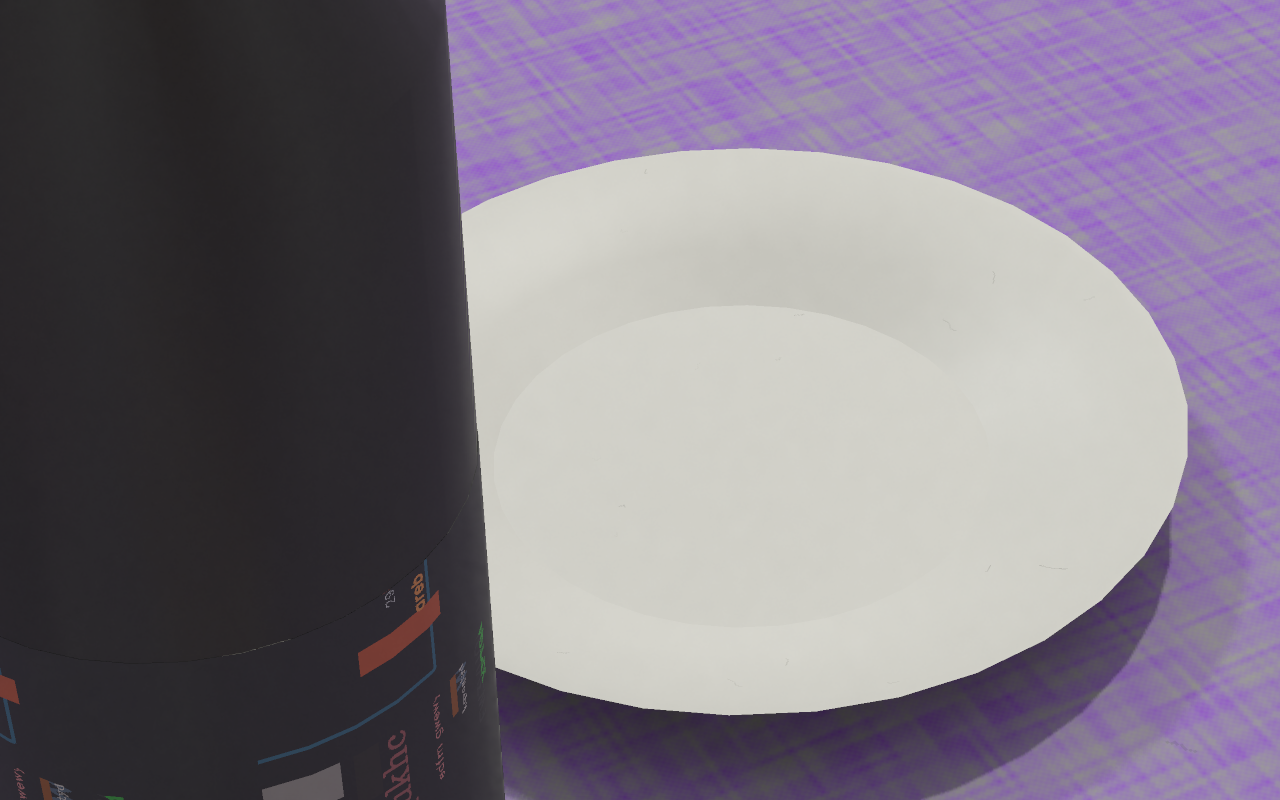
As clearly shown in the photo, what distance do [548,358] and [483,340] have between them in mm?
16

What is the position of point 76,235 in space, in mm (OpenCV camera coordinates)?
(-70, -20, 386)

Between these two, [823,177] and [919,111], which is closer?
[823,177]

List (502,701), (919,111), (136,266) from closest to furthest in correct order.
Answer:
(136,266), (502,701), (919,111)

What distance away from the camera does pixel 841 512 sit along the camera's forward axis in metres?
0.682

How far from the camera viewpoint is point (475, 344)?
2.368 feet

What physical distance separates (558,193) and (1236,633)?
0.201m

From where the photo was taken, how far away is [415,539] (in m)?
0.444

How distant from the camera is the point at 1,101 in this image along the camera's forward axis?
382mm

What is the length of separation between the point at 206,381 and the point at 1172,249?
405mm

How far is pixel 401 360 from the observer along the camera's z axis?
424 millimetres

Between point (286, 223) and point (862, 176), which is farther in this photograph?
point (862, 176)

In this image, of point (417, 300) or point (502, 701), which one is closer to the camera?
point (417, 300)

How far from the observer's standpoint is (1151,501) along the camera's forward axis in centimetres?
65.9

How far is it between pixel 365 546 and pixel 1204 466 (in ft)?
1.018

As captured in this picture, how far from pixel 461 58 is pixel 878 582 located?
0.237m

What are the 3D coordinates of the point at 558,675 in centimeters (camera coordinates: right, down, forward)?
(-1.6, 5.5, 62.2)

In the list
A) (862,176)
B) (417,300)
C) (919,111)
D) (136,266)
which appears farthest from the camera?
(919,111)

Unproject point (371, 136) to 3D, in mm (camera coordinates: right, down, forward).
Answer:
(-35, -34, 399)

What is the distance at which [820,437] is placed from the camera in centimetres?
70.2

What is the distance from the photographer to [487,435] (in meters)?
0.704

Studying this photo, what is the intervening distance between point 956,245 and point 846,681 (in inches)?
6.04

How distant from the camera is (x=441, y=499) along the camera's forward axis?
0.447 meters
